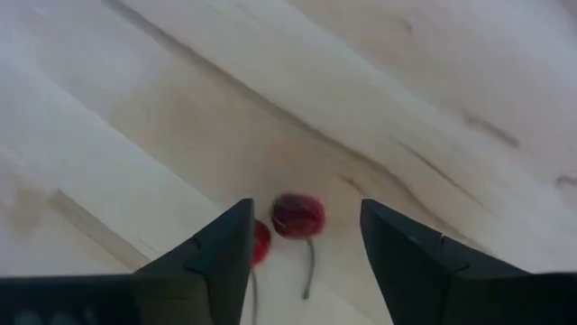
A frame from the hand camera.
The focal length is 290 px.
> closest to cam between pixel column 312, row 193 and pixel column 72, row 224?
pixel column 312, row 193
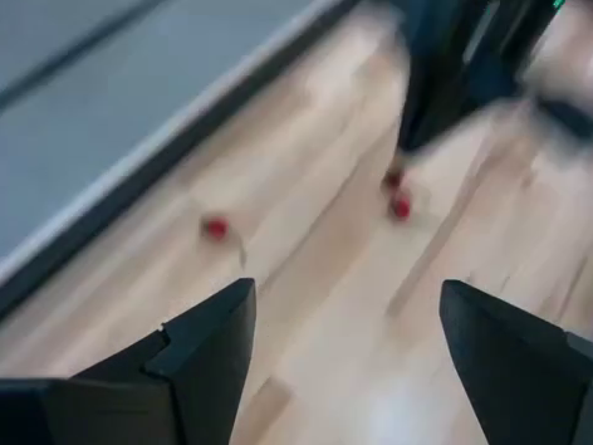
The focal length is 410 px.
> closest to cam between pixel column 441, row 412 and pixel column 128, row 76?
pixel column 441, row 412
